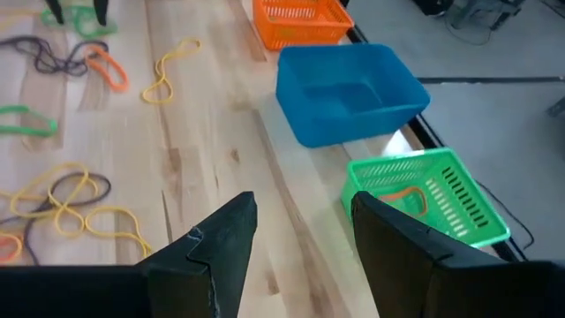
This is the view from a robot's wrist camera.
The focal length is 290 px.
Compared with the jaws, is the green basket @ (x=424, y=199) on the left or the right?
Right
how far ahead along the gripper direction is the green basket @ (x=424, y=199)
I need it in centimeters. No need to be exact. Say it as you would aloud.
Twenty-two centimetres
